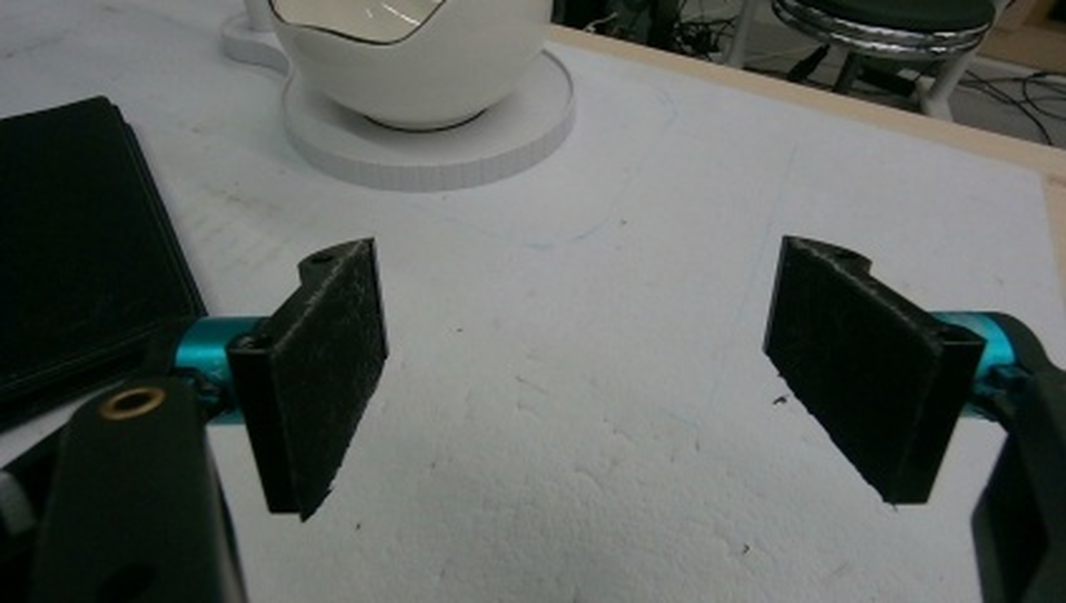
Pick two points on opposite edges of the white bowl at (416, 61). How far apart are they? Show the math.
Physical size ≈ 10.7 cm
Edges: (295, 65), (526, 65)
Size in pixels = 526 - 295 = 231 px
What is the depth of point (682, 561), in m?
0.16
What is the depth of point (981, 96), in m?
1.65
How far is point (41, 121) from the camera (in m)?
0.27
